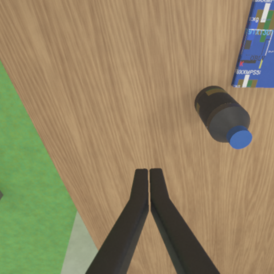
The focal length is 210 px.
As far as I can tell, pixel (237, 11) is 310 mm from the camera.
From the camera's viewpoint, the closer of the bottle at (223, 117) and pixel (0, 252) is the bottle at (223, 117).
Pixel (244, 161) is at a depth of 464 mm.
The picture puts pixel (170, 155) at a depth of 451 mm.
